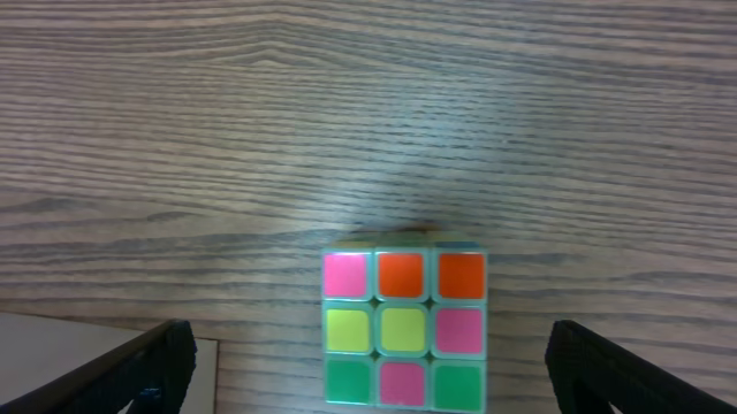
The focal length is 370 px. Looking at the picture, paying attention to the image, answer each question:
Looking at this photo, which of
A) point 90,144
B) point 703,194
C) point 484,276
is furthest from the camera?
point 90,144

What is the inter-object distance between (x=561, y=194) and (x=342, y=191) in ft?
0.334

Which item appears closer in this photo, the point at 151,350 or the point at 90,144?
the point at 151,350

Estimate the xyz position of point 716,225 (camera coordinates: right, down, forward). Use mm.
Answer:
(153, 9, 161)

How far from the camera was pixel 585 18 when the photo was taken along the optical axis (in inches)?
6.55

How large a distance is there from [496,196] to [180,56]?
0.175 m

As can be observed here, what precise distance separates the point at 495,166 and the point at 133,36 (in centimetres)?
20.0

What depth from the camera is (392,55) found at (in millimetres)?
179

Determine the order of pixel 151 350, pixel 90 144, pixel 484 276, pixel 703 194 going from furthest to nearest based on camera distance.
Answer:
1. pixel 90 144
2. pixel 703 194
3. pixel 484 276
4. pixel 151 350

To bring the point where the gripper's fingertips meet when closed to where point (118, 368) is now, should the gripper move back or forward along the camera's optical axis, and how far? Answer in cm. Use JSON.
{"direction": "back", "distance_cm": 2.7}

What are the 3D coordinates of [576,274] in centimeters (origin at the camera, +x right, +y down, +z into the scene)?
(9.7, 3.2, 17.0)

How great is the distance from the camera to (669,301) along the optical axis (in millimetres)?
165

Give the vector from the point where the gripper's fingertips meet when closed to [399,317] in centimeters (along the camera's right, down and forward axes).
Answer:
(1.2, 0.3, 3.0)

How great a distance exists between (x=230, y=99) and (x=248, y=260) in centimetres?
8.3

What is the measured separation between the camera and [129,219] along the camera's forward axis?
7.89 inches

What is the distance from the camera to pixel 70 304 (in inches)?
8.13

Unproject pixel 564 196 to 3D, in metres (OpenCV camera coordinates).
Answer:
(0.091, -0.004, 0.170)

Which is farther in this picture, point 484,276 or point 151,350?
point 484,276

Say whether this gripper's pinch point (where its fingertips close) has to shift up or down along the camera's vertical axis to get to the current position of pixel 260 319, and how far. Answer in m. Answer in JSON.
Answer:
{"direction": "down", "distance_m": 0.024}

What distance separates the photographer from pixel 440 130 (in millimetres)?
177

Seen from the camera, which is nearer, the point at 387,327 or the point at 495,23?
the point at 387,327

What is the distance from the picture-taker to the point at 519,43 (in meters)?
0.171

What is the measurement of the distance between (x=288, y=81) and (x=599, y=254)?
168mm

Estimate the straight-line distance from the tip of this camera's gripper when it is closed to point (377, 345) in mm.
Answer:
35

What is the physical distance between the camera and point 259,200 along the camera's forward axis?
0.190 metres

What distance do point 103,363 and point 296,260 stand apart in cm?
12.1

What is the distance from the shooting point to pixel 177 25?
194mm
